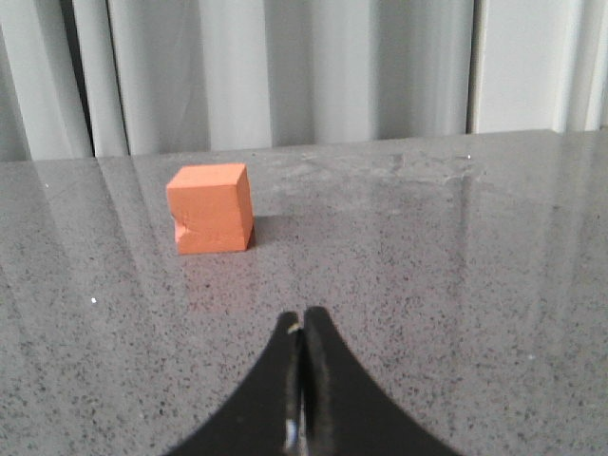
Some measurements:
Of the two, the surface at column 141, row 339 and the surface at column 497, row 104, the one nearest the camera is the surface at column 141, row 339.
Between the surface at column 380, row 192 and the surface at column 72, row 76, the object deeper in the scene is the surface at column 72, row 76.
The surface at column 42, row 215 sits 520 millimetres from the camera.
